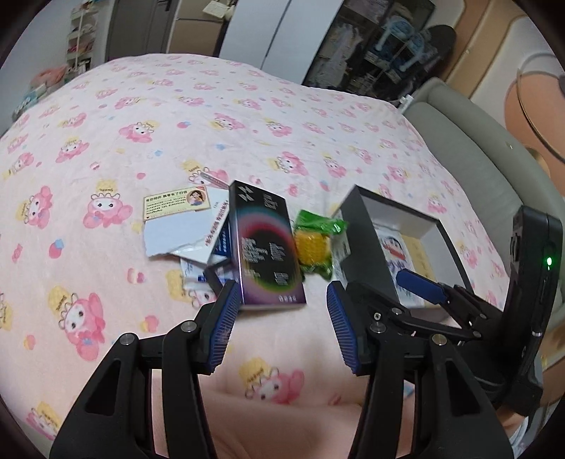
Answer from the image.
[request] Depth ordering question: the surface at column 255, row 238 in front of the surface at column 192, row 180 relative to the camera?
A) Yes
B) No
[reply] A
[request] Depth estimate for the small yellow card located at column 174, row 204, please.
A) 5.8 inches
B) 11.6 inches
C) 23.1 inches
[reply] B
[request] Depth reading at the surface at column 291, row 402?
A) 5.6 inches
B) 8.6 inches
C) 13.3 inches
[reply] B
